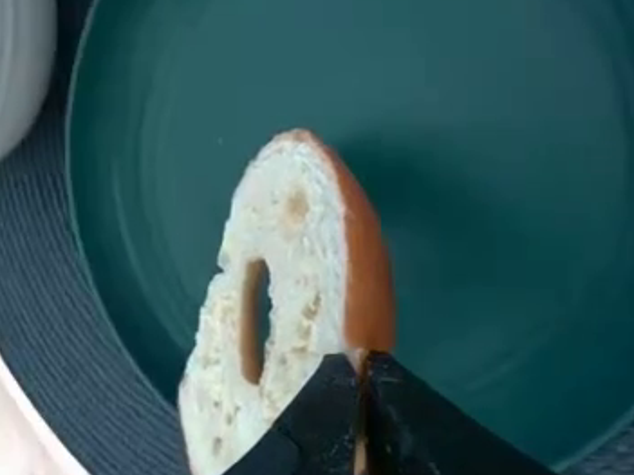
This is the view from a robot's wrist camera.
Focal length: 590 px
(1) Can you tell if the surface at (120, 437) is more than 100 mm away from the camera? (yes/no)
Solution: yes
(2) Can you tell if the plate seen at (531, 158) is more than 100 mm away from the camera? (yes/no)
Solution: yes
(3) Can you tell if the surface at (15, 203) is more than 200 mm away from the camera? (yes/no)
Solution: yes
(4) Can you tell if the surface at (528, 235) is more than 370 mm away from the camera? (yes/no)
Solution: no
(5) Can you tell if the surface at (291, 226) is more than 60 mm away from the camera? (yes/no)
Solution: yes
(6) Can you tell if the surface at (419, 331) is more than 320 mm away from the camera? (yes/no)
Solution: no
